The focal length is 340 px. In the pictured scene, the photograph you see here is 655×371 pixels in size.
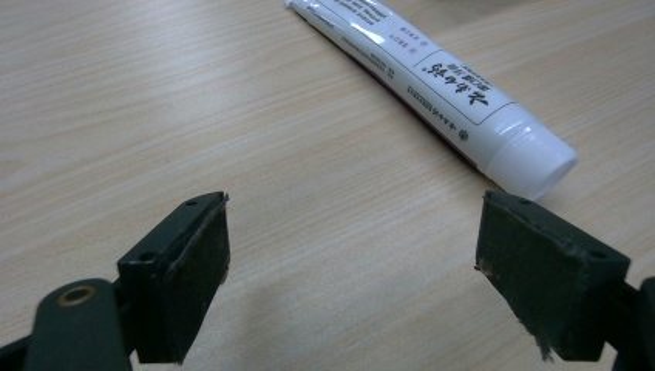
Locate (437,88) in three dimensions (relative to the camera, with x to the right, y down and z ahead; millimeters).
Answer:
(49, -43, 149)

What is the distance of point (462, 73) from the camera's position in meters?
0.150

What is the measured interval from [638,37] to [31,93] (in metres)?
0.365

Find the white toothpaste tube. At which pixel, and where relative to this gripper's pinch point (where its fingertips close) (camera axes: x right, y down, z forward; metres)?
(431, 85), offset (0.037, -0.053, 0.038)

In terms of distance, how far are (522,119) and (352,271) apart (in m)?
0.090

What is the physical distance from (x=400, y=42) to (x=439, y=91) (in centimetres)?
3.9

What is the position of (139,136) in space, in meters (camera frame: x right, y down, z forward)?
(-0.092, -0.024, 0.163)

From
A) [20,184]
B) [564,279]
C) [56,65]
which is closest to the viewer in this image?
[564,279]

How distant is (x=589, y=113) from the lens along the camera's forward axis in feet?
0.573

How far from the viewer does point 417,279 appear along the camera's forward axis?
12.4 cm

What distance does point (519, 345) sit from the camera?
4.37 inches

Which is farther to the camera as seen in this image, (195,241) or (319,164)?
(319,164)

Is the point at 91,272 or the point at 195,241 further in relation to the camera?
the point at 91,272

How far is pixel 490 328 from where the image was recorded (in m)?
0.114

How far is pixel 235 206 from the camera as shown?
141 mm

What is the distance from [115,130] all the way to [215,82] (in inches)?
2.22

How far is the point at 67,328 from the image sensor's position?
52mm

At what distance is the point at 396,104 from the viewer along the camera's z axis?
0.178 m
